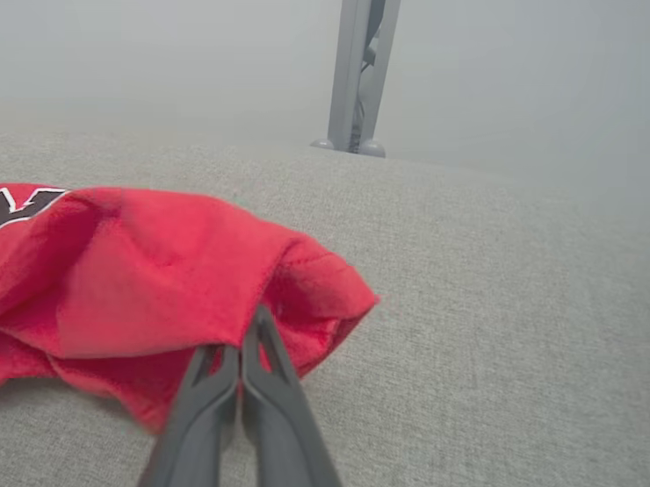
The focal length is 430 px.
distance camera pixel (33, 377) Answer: 16.7 centimetres, roughly.
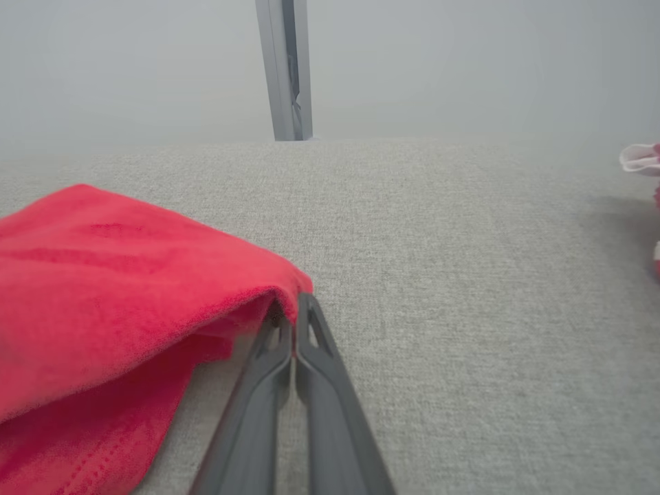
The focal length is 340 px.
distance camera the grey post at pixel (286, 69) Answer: 54.7 centimetres, roughly.
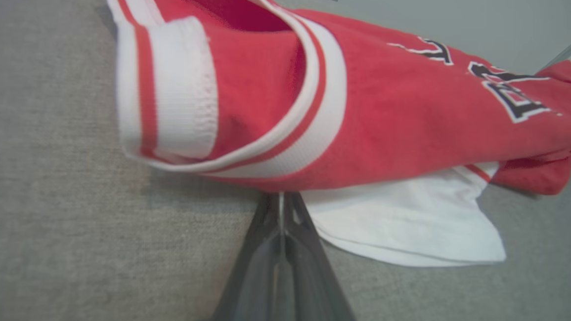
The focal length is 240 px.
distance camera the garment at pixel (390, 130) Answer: 9.2 centimetres, roughly.
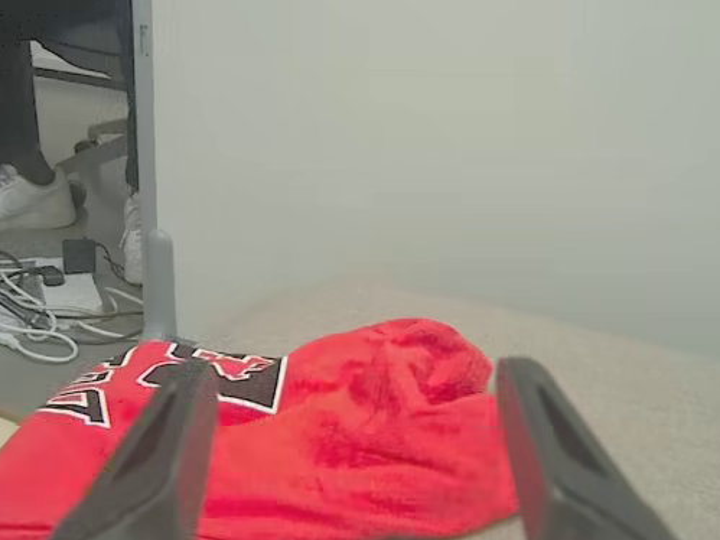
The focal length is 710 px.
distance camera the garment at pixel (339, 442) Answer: 33.1 centimetres, roughly.
